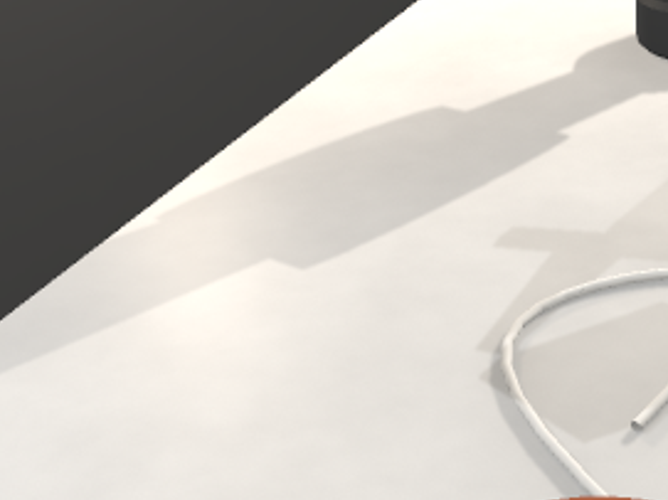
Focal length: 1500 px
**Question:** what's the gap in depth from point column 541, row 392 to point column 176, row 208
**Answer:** 0.182 meters

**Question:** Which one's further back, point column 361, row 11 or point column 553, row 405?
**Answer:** point column 361, row 11

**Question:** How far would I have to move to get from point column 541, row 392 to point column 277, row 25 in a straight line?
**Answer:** 0.934 meters

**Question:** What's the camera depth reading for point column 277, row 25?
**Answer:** 1.460 meters

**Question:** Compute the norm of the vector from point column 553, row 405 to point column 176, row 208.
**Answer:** 0.261 meters

